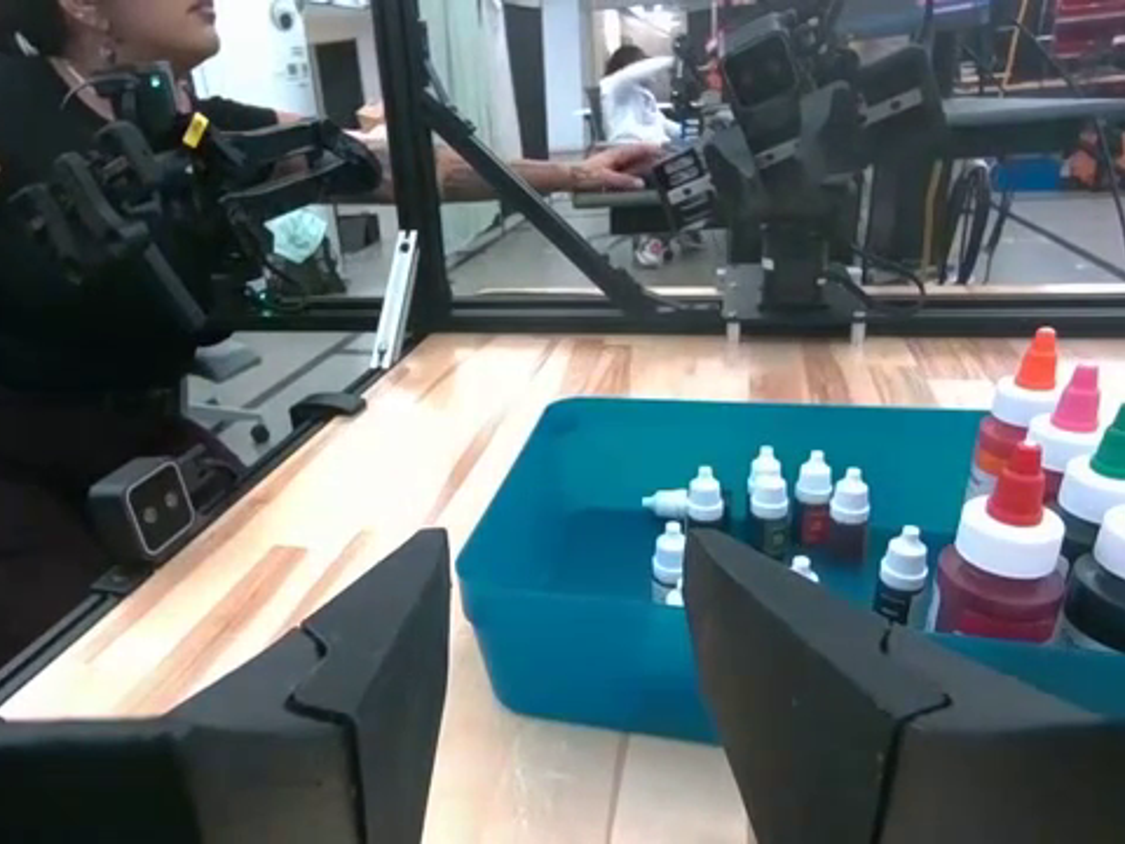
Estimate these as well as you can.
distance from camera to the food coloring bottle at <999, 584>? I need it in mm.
235
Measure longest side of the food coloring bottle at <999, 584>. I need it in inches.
2.2
